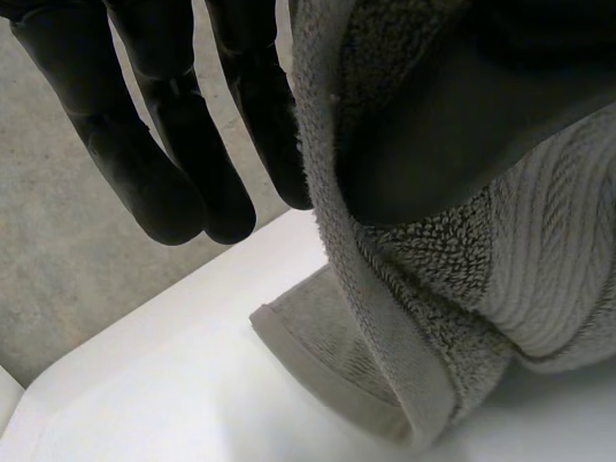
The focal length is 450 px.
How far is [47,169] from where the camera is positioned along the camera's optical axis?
0.54 metres

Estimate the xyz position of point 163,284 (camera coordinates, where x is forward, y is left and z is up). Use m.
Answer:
(0.607, 0.196, -0.073)

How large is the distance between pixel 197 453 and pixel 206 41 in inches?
18.69

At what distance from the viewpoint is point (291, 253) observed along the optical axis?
486 millimetres

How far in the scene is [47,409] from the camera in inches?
18.00

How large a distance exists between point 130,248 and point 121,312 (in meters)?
0.09

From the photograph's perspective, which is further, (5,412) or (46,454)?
(5,412)

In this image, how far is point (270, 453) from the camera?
240 millimetres

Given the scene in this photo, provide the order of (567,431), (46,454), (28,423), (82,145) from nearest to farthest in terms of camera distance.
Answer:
(567,431), (46,454), (28,423), (82,145)

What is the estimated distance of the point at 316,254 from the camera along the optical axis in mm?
448

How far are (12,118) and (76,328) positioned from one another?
0.884 ft

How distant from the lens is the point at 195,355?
1.263 feet

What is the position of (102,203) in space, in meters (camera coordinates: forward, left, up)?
(0.566, 0.259, 0.034)

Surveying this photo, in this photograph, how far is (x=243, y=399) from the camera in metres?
0.29

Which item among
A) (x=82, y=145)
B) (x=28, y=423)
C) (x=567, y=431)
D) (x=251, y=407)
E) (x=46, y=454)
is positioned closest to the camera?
(x=567, y=431)

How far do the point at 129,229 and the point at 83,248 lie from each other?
0.06 metres

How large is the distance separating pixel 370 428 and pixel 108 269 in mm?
468

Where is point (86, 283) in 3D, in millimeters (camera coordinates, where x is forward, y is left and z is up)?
(579, 288, -68)

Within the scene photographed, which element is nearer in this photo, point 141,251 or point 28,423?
point 28,423

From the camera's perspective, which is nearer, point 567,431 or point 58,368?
point 567,431

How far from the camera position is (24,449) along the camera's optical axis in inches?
16.05

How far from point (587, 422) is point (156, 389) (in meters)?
0.31

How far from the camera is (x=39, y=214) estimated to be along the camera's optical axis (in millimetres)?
546
